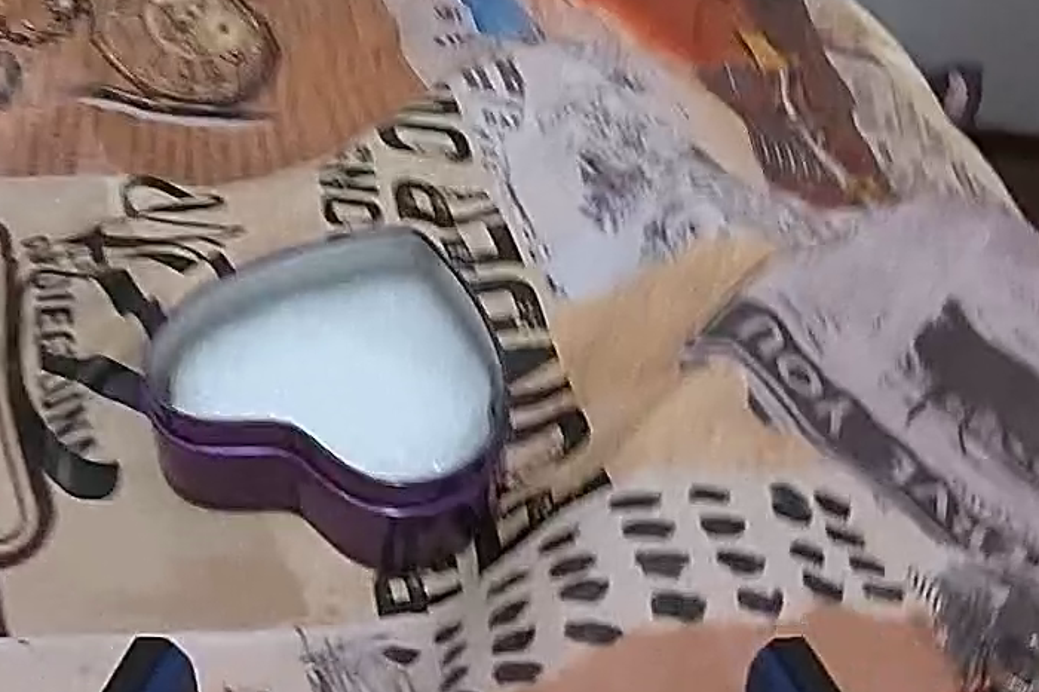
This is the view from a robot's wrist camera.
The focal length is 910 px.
Find the true width of the purple heart-shaped tin. (in m) Number only.
0.098
How far from the camera would you say the printed bedspread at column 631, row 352 is in m? Number only.
0.277
